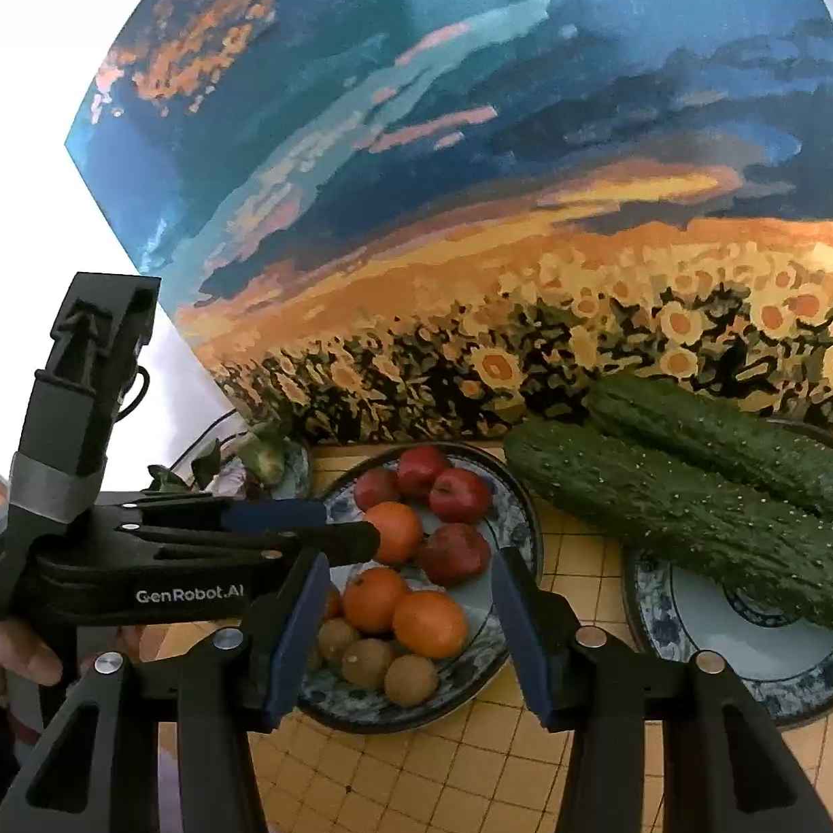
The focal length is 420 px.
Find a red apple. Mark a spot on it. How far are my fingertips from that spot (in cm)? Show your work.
Where the fingertips would meet: at (416, 564), depth ~ 12.9 cm
Red apple: at (458, 495), depth ~ 21.3 cm
Forward = object depth - fingertip depth = 21.3 - 12.9 = 8.4 cm
Right of the fingertips ~ 2.2 cm
Down from the fingertips ~ -1.3 cm
Total distance = sqrt(forward**2 + right**2 + down**2) = sqrt(8.4**2 + 2.2**2 + (-1.3)**2) = 8.8 cm
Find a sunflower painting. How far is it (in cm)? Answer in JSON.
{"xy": [413, 215], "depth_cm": 17.9}
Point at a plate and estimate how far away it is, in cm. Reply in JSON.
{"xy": [330, 700], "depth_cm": 18.5}
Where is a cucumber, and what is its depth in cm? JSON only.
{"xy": [715, 525], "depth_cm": 11.7}
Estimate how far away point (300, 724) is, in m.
0.194
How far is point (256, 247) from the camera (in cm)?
22.8
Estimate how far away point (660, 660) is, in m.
0.067
